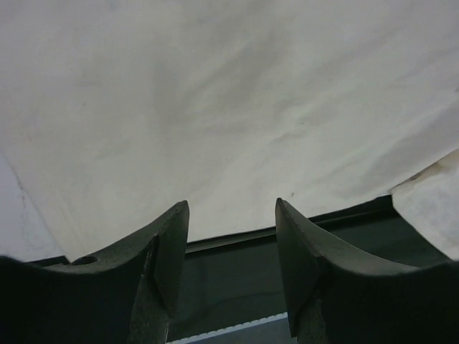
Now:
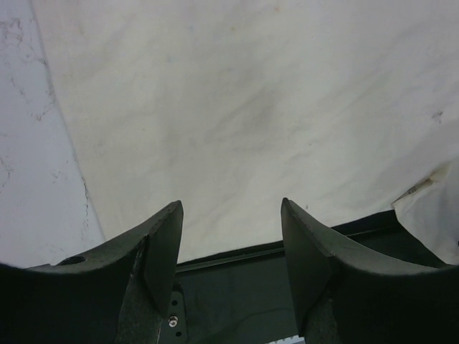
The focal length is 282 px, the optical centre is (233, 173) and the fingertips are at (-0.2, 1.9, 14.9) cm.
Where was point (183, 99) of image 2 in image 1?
[136, 62]
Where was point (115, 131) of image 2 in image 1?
[46, 106]
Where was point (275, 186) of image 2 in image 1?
[257, 171]
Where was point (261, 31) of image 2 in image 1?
out of view
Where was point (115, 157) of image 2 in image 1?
[51, 139]
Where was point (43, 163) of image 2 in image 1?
out of view
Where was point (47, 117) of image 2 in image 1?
out of view
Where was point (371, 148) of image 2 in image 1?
[375, 128]
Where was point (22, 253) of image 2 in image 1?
out of view
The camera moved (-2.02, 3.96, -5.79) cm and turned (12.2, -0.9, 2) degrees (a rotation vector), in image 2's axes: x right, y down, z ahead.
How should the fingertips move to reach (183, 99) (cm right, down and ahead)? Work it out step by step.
Same point in image 1: (136, 62)
Lens distortion: small
Without the rotation = (136, 62) rotated by (-12.2, 0.9, -2) degrees = (144, 130)
Shift in x = 144 − 183 = -39 px
Pixels from centre = 144 − 233 = -89 px
Depth = (focal length × move right − pixels from centre × move ahead) ÷ shift = (282 × (-2.02) − (-89) × (-5.79)) ÷ (-39) = (-569.64 − 515.31) ÷ (-39) = -1084.95 ÷ (-39) = 27.8 cm
Right of the camera = (x − centre x) × depth ÷ focal length = (183 − 233) × 27.8 ÷ 282 = -4.9 cm
Down from the camera = (y − centre y) × depth ÷ focal length = (99 − 173) × 27.8 ÷ 282 = -7.3 cm
From the fingertips = (right, down, depth) − fingertips = (-4.9, -7.3, 27.8) − (-0.2, 1.9, 14.9) = (-4.7, -9.2, 12.9) cm
Between the fingers? no
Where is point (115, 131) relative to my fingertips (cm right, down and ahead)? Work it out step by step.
Same point in image 1: (46, 106)
Lens distortion: small
Without the rotation = (46, 106) rotated by (-12.2, 0.9, -2) degrees = (56, 174)
Shift in x = 56 − 115 = -59 px
Pixels from centre = 56 − 233 = -177 px
Depth = (focal length × move right − pixels from centre × move ahead) ÷ shift = (282 × (-2.02) − (-177) × (-5.79)) ÷ (-59) = (-569.64 − 1024.83) ÷ (-59) = -1594.47 ÷ (-59) = 27.0 cm
Right of the camera = (x − centre x) × depth ÷ focal length = (115 − 233) × 27.0 ÷ 282 = -11.3 cm
Down from the camera = (y − centre y) × depth ÷ focal length = (131 − 173) × 27.0 ÷ 282 = -4.0 cm
From the fingertips = (right, down, depth) − fingertips = (-11.3, -4.0, 27.0) − (-0.2, 1.9, 14.9) = (-11.1, -5.9, 12.1) cm
Between the fingers? no
